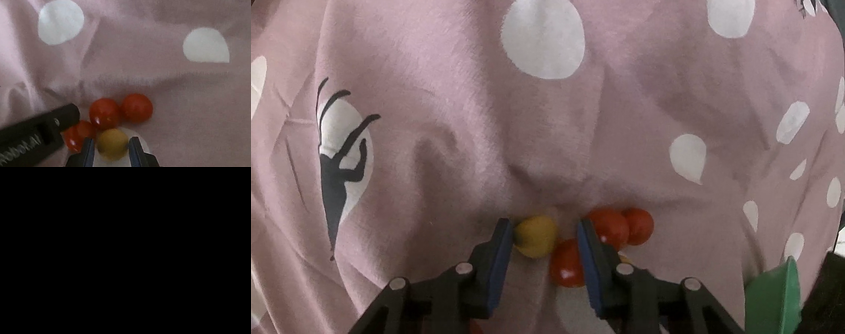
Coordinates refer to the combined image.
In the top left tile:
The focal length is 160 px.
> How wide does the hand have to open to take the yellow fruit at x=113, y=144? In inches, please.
My estimate is 1.1in.
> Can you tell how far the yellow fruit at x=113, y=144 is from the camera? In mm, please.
Close to 118mm.
